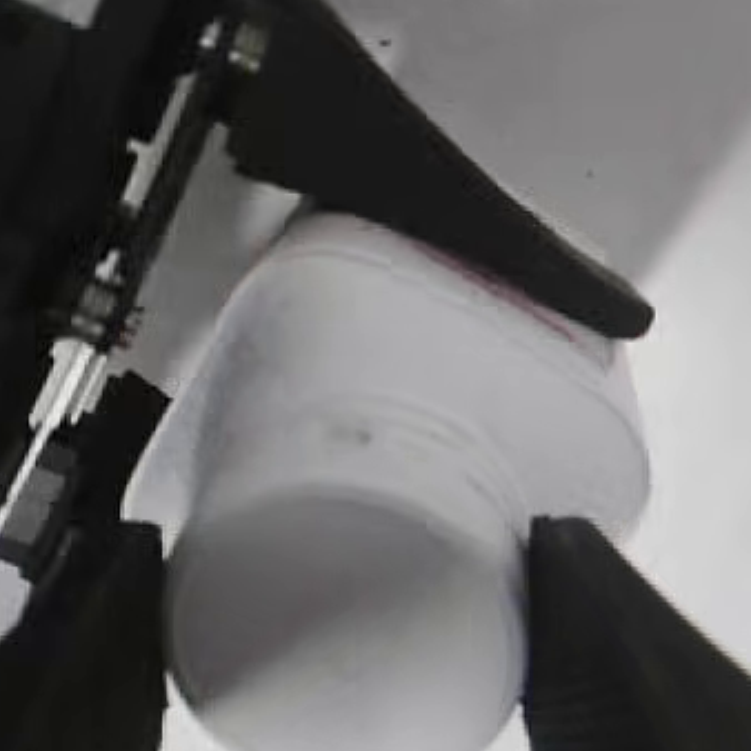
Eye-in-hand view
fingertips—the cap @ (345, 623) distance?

~1.2 centimetres

